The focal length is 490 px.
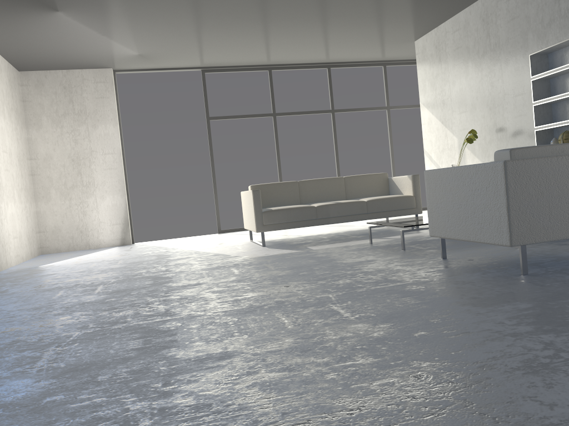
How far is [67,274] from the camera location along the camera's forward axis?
4322 mm

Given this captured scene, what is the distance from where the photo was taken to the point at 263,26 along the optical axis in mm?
5804

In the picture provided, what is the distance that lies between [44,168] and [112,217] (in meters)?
1.11

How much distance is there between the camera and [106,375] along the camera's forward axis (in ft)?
5.32

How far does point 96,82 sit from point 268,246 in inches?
147

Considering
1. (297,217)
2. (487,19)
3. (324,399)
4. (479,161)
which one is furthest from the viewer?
(479,161)

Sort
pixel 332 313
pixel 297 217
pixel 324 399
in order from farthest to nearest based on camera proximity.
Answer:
pixel 297 217 → pixel 332 313 → pixel 324 399

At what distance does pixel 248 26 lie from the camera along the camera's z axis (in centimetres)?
576

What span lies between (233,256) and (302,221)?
98 cm

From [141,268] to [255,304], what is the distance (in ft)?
6.92

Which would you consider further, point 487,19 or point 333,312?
point 487,19

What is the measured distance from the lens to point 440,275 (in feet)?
8.93

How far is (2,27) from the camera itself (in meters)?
5.05

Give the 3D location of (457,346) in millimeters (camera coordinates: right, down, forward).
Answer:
(551, 427, 1573)

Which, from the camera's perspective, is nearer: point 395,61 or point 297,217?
point 297,217

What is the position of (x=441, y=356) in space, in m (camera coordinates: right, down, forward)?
(0.48, 0.44, 1.50)

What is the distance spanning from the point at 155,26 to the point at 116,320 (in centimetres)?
407

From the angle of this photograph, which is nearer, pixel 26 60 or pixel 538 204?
pixel 538 204

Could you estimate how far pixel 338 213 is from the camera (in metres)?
5.21

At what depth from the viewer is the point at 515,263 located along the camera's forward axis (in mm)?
2864

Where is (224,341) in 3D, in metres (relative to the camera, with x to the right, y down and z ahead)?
(-0.23, 0.49, 1.86)

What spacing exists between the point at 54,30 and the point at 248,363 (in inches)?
197

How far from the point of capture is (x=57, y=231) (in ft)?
22.3
